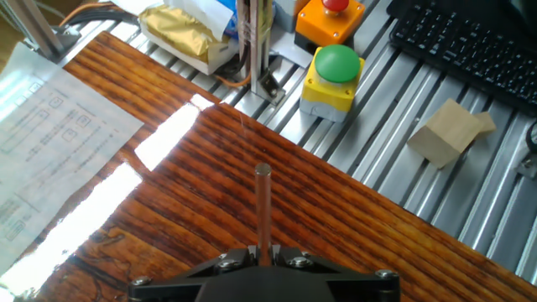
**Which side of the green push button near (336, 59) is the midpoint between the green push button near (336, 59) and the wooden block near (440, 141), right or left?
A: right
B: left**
A

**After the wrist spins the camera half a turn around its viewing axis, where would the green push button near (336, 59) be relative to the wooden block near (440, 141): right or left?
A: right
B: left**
A

